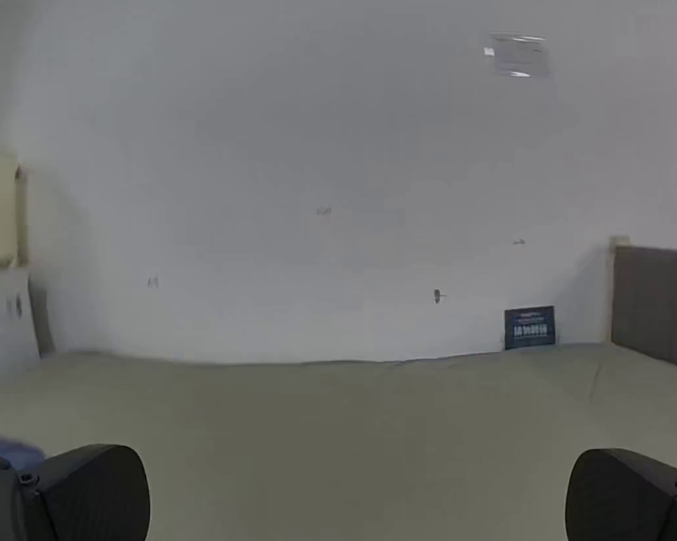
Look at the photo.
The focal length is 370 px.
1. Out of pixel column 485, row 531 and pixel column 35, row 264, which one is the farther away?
pixel column 35, row 264
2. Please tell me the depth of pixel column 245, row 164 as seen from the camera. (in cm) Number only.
116.5
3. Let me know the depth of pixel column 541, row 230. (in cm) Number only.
108.8
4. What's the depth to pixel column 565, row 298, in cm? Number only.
109.0
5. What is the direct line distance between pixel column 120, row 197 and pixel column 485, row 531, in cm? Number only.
143.1
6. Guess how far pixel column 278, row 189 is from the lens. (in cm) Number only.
115.9
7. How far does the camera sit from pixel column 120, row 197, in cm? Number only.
122.0
